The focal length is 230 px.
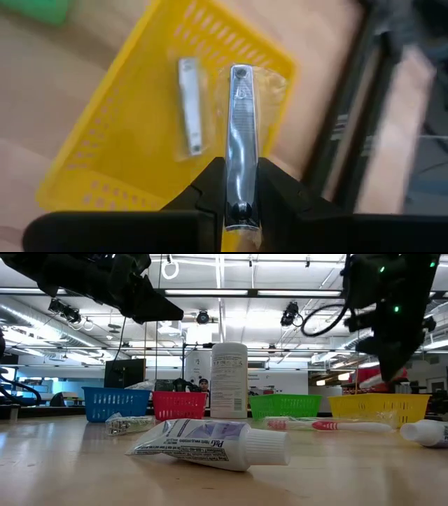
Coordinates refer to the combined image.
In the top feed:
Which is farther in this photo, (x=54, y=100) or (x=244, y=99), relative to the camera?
(x=54, y=100)

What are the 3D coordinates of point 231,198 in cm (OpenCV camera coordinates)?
(0.3, 2.7, 8.6)

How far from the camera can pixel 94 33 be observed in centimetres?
18.5

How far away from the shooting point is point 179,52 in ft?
0.663

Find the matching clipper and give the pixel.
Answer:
[189, 114]

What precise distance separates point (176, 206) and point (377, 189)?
390mm

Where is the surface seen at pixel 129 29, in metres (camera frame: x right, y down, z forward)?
(-0.080, -0.084, 0.196)

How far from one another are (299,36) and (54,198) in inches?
11.65

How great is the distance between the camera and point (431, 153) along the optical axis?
164.7 centimetres

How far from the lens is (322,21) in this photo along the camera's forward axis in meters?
0.309

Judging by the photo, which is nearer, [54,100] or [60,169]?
[60,169]

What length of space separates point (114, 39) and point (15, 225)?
15.5 cm

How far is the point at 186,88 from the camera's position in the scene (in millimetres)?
191

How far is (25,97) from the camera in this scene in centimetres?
16.3

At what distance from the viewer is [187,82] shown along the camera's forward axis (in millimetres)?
194

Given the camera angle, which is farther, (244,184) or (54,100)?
(54,100)

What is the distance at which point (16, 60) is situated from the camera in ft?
0.534

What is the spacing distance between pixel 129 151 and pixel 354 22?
353 millimetres
